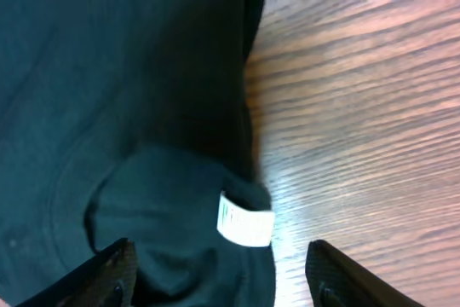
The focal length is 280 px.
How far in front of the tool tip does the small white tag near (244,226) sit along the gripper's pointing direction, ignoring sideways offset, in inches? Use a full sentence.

The small white tag near (244,226) lies ahead of the gripper tips, along the gripper axis, by 1.8 in.

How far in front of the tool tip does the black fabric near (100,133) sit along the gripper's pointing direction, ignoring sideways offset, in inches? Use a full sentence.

The black fabric near (100,133) lies ahead of the gripper tips, along the gripper axis, by 3.5 in.

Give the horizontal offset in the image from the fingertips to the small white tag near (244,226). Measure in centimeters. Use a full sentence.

The sideways correction needed to align the end effector with the small white tag near (244,226) is 1.3 cm to the right.

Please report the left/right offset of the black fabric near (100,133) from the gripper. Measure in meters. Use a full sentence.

Taken left-right from the claw, the black fabric near (100,133) is located 0.075 m to the left.

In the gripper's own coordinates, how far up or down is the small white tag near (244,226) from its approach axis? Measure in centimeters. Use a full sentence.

In the gripper's frame, the vertical correction needed to align with the small white tag near (244,226) is 2.5 cm down.

